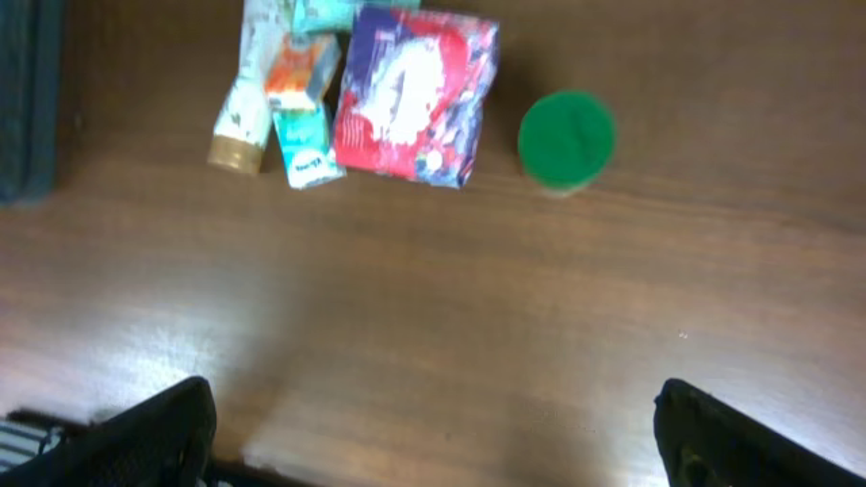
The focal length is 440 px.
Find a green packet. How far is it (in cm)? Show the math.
Position in the image: (302, 127)
Opposite edges: (300, 111), (318, 184)
Apparent size = √((318 - 300)² + (184 - 111)²) = 75 px
Physical size ≈ 7.0 cm
Distance = focal length · physical size / apparent size = 440 · 7.0 / 75 = 41.1 cm
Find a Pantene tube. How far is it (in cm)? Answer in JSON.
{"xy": [241, 130], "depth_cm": 41.1}
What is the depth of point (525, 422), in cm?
39.4
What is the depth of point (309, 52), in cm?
40.3
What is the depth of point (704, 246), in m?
0.363
